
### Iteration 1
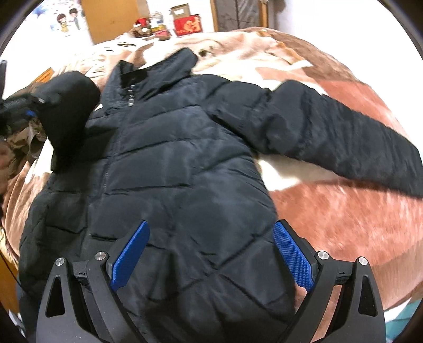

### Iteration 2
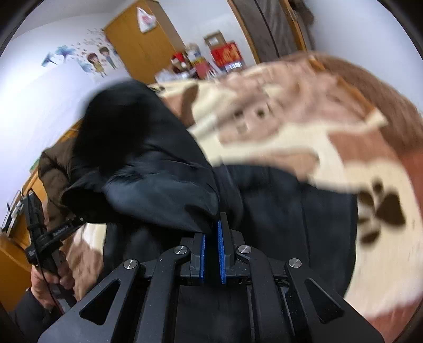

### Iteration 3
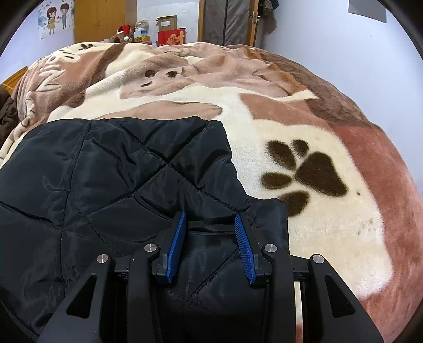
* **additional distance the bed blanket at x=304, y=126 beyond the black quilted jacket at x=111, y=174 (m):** 0.092
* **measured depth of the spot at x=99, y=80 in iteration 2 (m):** 1.416
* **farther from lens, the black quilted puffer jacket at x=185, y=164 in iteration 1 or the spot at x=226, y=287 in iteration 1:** black quilted puffer jacket at x=185, y=164 in iteration 1
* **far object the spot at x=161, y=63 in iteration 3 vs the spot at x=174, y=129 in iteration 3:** spot at x=161, y=63 in iteration 3
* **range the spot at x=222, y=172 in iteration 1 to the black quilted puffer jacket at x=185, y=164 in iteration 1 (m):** 0.051
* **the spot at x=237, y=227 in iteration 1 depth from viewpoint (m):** 0.143
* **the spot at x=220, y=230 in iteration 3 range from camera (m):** 0.115
